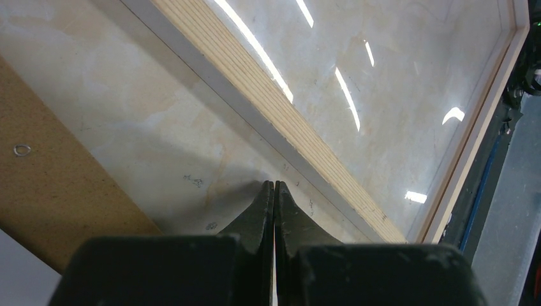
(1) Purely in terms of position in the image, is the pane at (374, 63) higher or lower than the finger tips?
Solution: higher
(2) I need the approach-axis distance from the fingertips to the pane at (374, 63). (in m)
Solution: 0.092 m
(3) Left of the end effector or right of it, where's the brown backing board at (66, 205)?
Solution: left
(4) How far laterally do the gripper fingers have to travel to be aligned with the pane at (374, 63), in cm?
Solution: 7.0 cm to the right
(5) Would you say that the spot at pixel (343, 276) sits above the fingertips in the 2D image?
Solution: no
